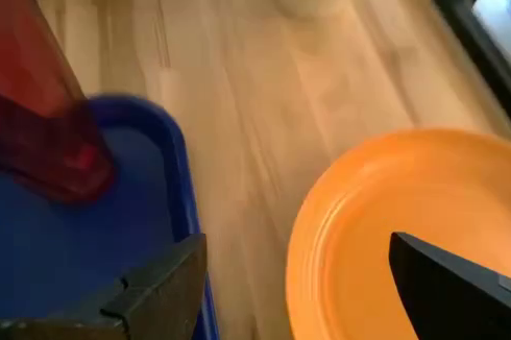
1. gripper needs to line up with the blue tray at (9,236). which way should it move sideways, left or right?
Left.
2. Left or right: which way does the blue tray at (9,236) travel to reach the orange plate at (447,186) in this shot?
Right.
